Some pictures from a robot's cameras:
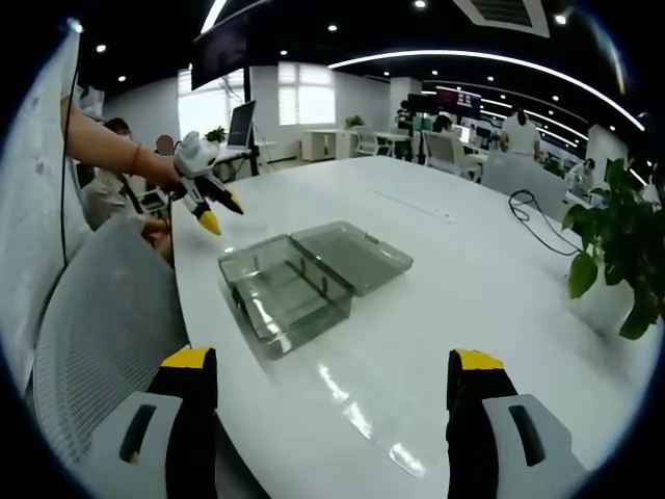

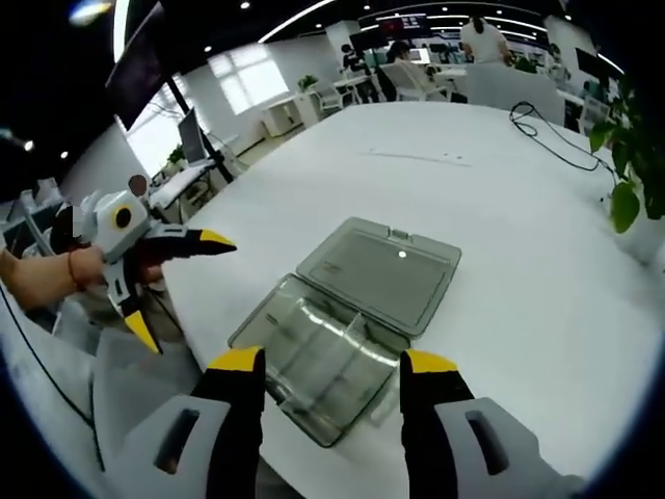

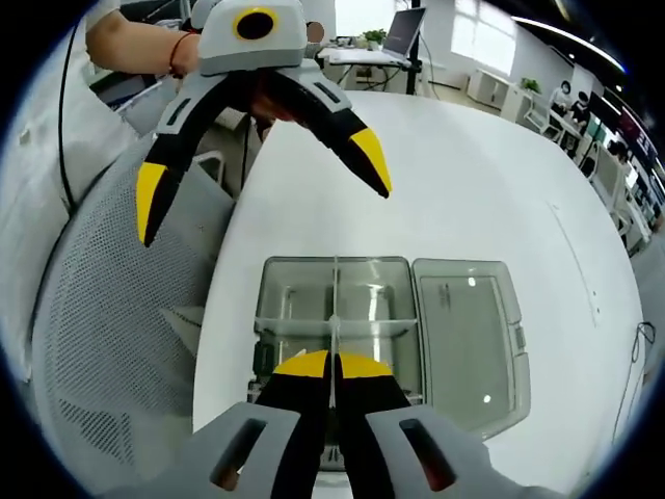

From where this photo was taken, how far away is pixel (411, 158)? 32.5 centimetres
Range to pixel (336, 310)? 19.6 centimetres
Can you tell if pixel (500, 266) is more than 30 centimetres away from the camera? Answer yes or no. no
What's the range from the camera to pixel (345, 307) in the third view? 19.7 centimetres
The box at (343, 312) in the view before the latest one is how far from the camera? 22.8 centimetres
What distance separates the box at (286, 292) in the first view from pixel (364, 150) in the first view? 377.1 centimetres
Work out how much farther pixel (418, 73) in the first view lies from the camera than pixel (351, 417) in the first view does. 382.8 centimetres
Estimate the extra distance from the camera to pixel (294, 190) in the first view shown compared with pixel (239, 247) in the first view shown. 28.6 centimetres
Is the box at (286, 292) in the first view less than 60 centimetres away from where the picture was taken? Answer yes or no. yes
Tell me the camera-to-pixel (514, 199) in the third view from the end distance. 73.0 centimetres
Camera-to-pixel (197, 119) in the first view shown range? 334.9 centimetres
